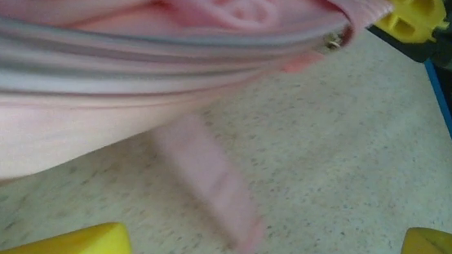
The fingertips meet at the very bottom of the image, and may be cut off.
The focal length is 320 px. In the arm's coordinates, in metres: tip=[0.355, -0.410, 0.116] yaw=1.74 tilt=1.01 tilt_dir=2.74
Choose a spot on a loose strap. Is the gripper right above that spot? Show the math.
Loose strap: pixel (214, 185)
Going straight down, the gripper lands at: (141, 236)
Gap right in the picture ≈ 0.043 m
Gap up in the picture ≈ 0.030 m
Picture right, in the arm's axes = (cos(yaw), sin(yaw)) = (cos(1.74), sin(1.74)) = (-0.168, 0.986)
Picture up, in the arm's axes = (-sin(yaw), cos(yaw)) = (-0.986, -0.168)
Move = gap right · picture right + gap up · picture up = 0.043 · (-0.168, 0.986) + 0.030 · (-0.986, -0.168) = (-0.037, 0.037) m
New position = tip + move = (0.355, -0.410) + (-0.037, 0.037) = (0.318, -0.373) m
Distance to move = √((-0.037)² + 0.037²) = 0.052 m
Lined up (within 0.02 m)? 0.052 ≥ 0.02, so no
